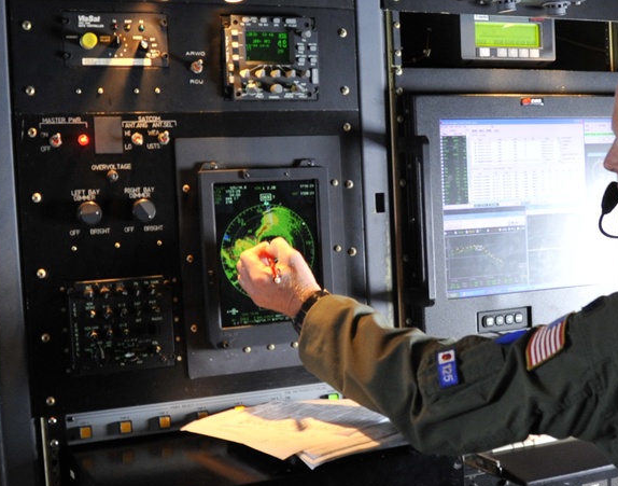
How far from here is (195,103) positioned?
210 centimetres

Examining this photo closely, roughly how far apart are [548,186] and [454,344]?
3.01 ft

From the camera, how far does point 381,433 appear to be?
184cm

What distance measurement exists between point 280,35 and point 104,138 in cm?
42

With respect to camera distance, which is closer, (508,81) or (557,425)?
(557,425)

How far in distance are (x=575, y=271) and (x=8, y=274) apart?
1275mm

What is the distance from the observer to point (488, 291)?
2.31m

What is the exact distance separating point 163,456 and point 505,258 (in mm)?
909

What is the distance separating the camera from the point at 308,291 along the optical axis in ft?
6.26

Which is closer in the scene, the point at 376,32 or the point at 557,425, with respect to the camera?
the point at 557,425

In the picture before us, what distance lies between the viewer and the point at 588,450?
7.11ft

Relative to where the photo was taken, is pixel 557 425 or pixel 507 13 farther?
pixel 507 13

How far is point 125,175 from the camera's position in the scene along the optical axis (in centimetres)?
204

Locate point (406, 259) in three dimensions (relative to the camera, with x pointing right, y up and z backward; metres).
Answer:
(0.22, -0.04, -2.27)

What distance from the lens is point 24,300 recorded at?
196 centimetres

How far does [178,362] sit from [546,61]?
1132 mm

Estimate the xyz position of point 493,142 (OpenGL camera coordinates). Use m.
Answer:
(0.42, 0.23, -2.31)

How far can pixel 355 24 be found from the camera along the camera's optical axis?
2.23 metres

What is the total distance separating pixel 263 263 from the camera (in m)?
2.02

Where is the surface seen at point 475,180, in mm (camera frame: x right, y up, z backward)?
(370, 139, -2285)

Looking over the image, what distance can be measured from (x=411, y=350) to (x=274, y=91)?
0.75 meters
